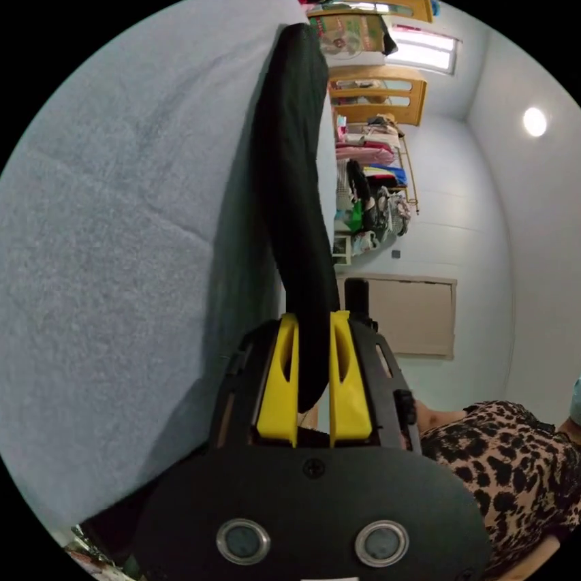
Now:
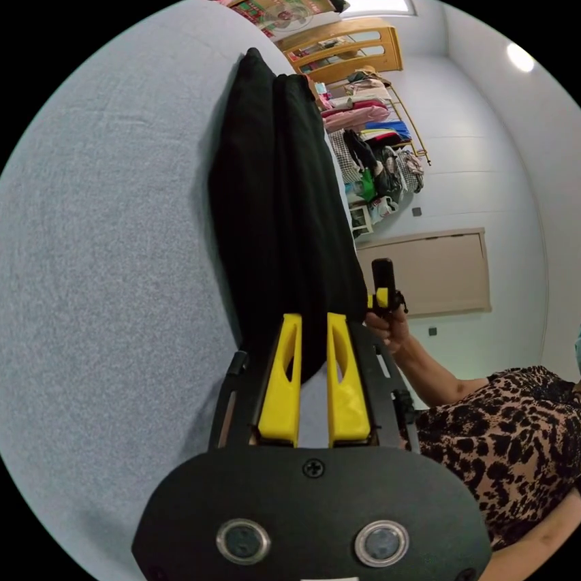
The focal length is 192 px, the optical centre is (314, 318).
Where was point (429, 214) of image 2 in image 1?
[407, 259]
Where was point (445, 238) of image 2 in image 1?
[418, 284]
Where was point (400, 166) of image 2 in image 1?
[391, 207]
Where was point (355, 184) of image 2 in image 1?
[345, 212]
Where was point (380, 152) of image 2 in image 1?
[375, 191]
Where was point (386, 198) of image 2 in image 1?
[370, 233]
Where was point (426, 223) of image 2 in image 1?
[403, 266]
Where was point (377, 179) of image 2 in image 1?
[366, 213]
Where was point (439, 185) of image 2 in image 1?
[422, 234]
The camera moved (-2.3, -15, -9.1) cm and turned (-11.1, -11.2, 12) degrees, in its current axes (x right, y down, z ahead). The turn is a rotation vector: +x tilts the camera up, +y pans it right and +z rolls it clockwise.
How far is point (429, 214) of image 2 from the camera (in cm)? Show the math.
In image 1: (407, 259)
Lens distortion: too large to triangulate
Depth: about 161.1 cm
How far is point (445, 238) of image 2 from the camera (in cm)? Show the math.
In image 1: (418, 284)
Lens distortion: too large to triangulate
Depth: about 160.1 cm
